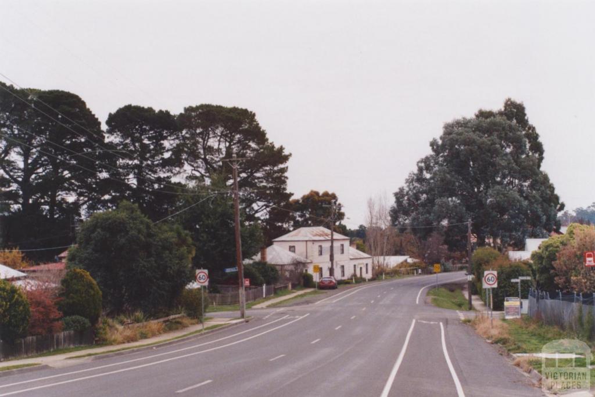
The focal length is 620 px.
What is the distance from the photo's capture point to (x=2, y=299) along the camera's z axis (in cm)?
2042

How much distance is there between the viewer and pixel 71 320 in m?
24.5

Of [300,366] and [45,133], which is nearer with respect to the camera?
[300,366]

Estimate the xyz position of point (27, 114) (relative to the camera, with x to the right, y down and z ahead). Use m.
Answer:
(-23.39, -7.33, 53.31)

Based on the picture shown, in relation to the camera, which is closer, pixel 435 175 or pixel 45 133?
pixel 45 133

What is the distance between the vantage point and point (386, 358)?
20875 mm

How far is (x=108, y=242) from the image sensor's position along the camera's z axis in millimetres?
30109

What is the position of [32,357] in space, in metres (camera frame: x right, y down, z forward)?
(-9.35, 5.61, 21.73)

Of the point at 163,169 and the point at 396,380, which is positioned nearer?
the point at 396,380

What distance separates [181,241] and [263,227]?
4275 cm

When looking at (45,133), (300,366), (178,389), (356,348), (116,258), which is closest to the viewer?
(178,389)

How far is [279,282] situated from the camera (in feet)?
218

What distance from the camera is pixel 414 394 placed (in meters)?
13.9

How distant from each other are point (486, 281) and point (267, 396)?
20732 millimetres

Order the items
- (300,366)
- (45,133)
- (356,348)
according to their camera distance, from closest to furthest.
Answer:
(300,366), (356,348), (45,133)

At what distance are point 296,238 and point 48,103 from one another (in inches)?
1346

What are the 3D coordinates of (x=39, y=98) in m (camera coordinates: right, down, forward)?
(-23.47, -9.13, 56.03)

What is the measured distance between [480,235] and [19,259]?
167ft

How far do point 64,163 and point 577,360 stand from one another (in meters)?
49.8

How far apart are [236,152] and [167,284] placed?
44.4m

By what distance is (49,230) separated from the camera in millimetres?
56906

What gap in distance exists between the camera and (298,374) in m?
17.0

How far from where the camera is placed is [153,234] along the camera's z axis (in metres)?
31.9
